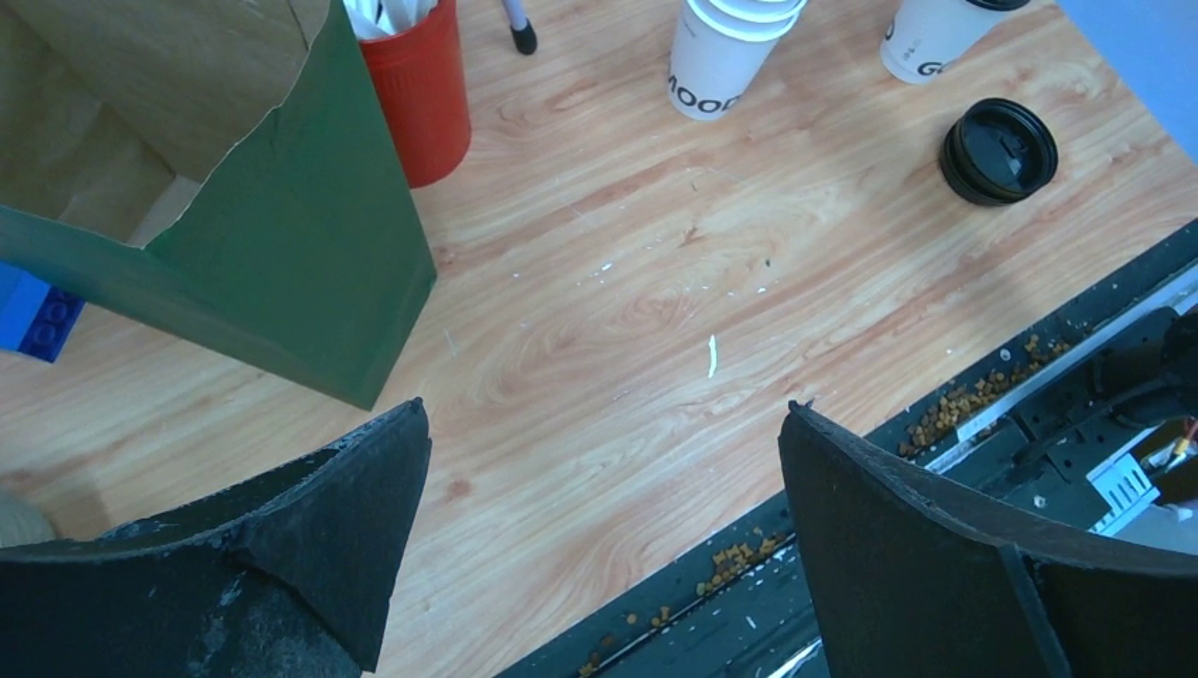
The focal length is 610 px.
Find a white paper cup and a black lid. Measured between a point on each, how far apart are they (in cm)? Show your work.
White paper cup: pixel (721, 50), depth ≈ 44.2 cm
Black lid: pixel (1000, 147), depth ≈ 53.2 cm
Difference across the image ≈ 26.7 cm
Depth difference = 53.2 − 44.2 = 9.0 cm
Total distance = √(difference across the image² + depth difference²) = √(26.7² + 9.0²) = 28.2 cm
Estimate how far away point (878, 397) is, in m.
0.478
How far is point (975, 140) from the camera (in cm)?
52.8
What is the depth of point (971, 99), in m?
0.582
